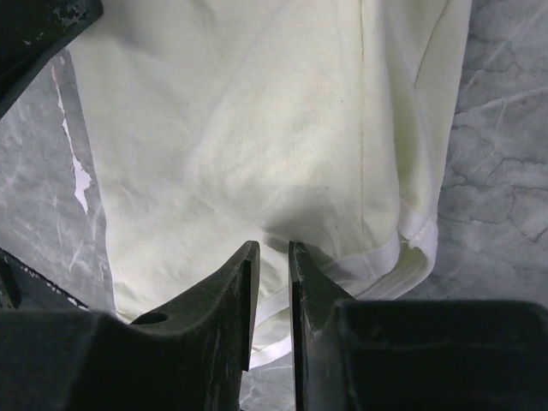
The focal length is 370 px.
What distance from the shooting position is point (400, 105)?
9.7 centimetres

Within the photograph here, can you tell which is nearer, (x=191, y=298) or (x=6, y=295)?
(x=191, y=298)

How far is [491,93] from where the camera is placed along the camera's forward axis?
0.303 feet

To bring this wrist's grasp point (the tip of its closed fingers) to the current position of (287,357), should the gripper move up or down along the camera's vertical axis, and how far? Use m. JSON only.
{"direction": "down", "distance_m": 0.060}

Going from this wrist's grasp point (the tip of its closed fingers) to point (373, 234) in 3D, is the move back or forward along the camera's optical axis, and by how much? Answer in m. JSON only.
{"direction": "back", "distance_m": 0.037}

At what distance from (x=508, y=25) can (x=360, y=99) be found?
0.038 m

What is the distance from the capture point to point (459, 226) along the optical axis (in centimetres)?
11.2

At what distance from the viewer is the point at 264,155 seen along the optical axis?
0.416 ft

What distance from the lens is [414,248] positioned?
0.114 metres

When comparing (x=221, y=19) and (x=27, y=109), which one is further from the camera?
(x=27, y=109)

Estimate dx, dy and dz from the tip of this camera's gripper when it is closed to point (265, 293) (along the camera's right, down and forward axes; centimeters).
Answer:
(-0.4, 2.1, 1.8)

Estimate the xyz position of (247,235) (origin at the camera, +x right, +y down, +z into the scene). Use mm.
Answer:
(-11, 12, 156)

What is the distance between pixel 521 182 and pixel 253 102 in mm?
83

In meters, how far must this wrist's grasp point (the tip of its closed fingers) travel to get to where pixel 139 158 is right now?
0.075

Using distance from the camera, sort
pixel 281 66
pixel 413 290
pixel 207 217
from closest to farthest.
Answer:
1. pixel 281 66
2. pixel 413 290
3. pixel 207 217

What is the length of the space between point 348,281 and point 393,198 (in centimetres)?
3.9

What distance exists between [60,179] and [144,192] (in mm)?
88

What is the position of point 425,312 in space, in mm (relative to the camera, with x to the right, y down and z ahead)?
(14, 10, 34)

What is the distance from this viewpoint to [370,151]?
10.3 centimetres

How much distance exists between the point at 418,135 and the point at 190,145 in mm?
89

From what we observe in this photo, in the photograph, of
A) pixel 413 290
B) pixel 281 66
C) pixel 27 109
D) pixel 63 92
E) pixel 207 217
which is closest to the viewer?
pixel 281 66

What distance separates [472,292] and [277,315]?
0.280ft

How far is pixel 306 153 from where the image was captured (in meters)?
0.117

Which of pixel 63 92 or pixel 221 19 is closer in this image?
pixel 221 19

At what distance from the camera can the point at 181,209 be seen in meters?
0.170

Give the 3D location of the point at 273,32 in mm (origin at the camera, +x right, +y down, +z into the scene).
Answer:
(0, -51, 108)

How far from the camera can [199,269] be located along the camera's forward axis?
7.21 inches
